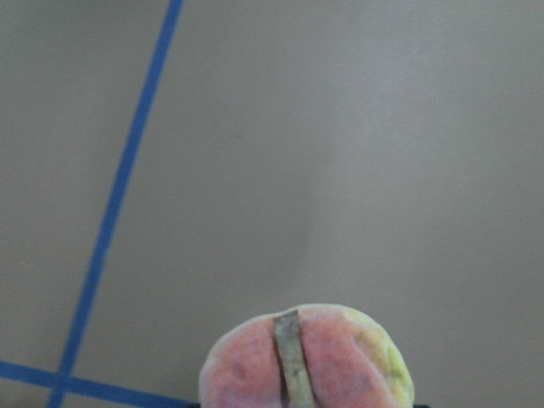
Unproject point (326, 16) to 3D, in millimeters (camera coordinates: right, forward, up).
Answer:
(43, 307, 146)

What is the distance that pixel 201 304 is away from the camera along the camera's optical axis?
27.0cm

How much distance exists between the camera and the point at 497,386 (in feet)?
0.888

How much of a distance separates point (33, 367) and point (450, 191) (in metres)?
0.314

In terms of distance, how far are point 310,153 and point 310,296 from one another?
103mm

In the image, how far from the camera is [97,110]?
0.941 ft

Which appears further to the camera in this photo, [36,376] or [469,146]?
[469,146]

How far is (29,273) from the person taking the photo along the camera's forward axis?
0.877 feet

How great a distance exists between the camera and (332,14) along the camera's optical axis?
30.8 cm

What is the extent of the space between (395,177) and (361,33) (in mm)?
117

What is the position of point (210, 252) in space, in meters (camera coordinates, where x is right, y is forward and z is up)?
(-0.043, 0.275, -0.035)

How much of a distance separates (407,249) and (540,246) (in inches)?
3.93

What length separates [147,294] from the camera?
269 mm

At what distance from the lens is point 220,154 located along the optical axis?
286 millimetres

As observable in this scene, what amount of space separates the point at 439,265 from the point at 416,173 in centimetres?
6.9

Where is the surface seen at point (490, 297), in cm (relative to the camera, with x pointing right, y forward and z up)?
(15.6, 28.0, -6.8)

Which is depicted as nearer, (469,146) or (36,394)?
(36,394)

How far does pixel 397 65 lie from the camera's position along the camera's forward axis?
0.304 meters

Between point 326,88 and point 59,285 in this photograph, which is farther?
point 326,88

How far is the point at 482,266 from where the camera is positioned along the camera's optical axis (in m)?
0.283

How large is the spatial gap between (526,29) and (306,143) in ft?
0.670
